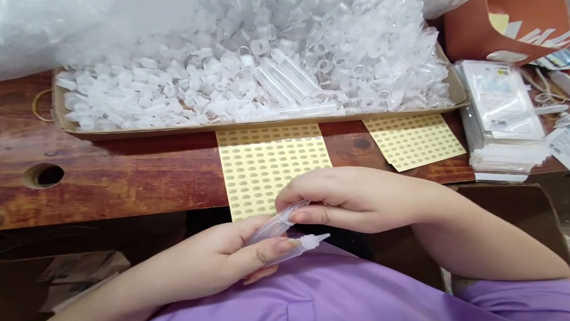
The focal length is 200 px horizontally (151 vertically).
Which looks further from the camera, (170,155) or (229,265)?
(170,155)

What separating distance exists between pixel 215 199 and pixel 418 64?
0.341 metres

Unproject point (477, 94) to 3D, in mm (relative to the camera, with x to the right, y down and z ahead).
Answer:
(265, -118, 290)

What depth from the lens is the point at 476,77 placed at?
0.986ft

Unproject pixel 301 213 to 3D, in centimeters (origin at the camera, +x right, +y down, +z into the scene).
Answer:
(1.2, 5.0, 13.7)

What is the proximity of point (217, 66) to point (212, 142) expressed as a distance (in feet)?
0.348

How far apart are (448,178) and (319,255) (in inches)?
8.57

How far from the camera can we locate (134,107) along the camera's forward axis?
0.202 metres

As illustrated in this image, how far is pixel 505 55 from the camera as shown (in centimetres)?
32.0

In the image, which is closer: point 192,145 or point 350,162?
point 192,145

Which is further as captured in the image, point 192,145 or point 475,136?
point 475,136

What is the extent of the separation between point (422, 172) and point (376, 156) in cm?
6.8

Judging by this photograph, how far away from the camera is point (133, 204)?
18.6 cm

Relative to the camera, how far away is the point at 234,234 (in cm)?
14.0

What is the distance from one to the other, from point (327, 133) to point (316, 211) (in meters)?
0.154

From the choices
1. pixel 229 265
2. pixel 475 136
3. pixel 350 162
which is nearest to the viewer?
pixel 229 265

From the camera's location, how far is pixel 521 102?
11.57 inches

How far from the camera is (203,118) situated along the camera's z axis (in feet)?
0.722

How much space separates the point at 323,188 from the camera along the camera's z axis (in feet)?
0.438

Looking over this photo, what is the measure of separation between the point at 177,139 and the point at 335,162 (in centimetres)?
18.4

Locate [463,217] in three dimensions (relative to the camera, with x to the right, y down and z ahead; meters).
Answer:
(0.135, 0.057, 0.146)

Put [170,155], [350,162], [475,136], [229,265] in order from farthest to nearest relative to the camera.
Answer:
1. [475,136]
2. [350,162]
3. [170,155]
4. [229,265]

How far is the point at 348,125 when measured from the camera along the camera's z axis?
0.269 m
